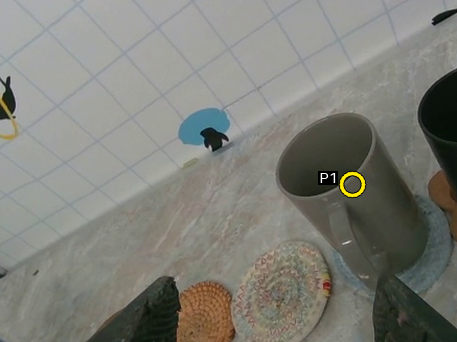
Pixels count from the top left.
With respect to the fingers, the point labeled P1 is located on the right.
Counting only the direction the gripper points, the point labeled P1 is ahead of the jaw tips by 15.6 cm.
